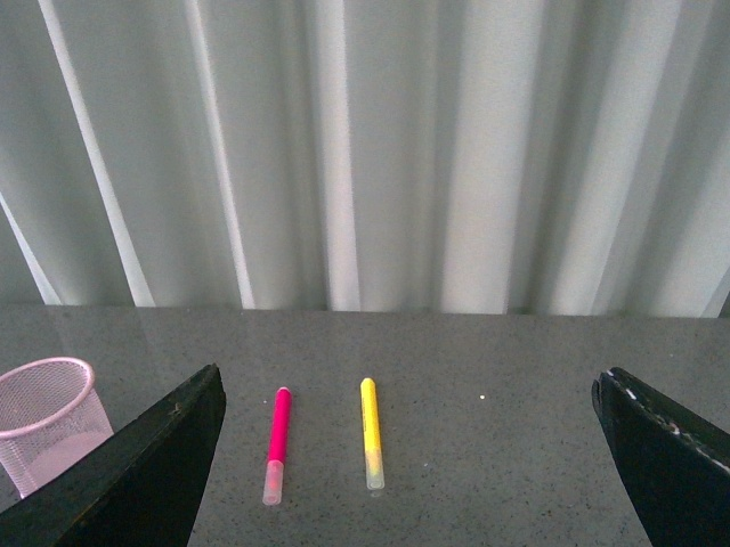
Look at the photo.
Is the cup's pixel x-coordinate greater than half the image width?

no

Is a leftward sweep from the image centre the one that risks meeting the cup?

yes

